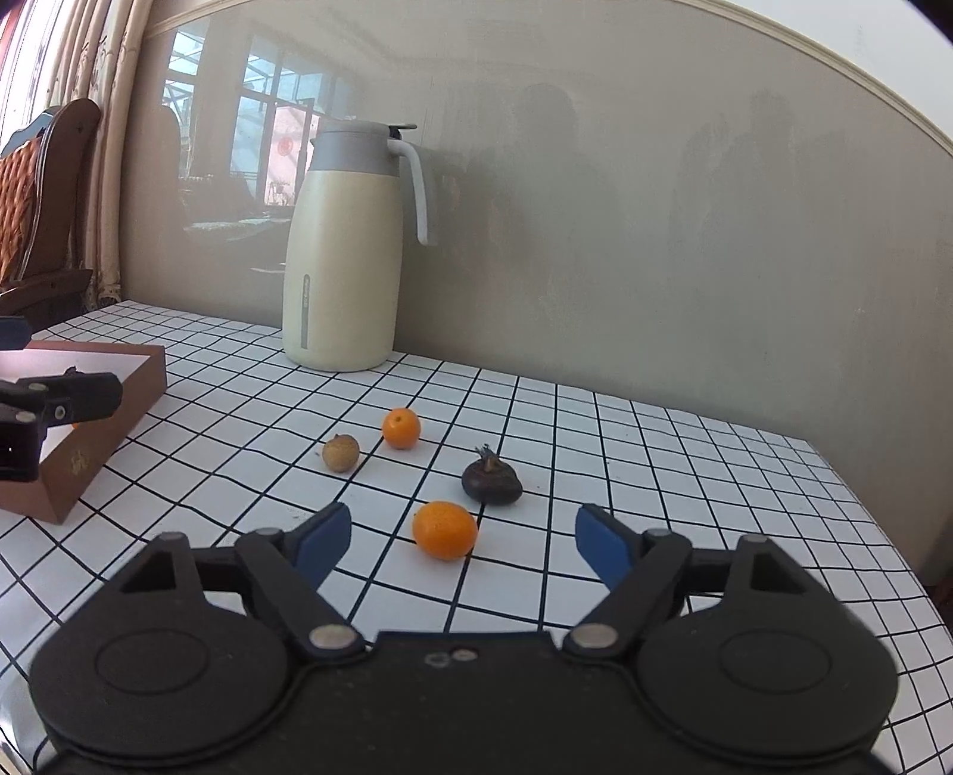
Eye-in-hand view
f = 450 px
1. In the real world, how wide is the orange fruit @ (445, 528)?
3.7 cm
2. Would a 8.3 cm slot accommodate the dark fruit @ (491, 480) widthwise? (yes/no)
yes
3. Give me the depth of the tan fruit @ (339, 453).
30.5 cm
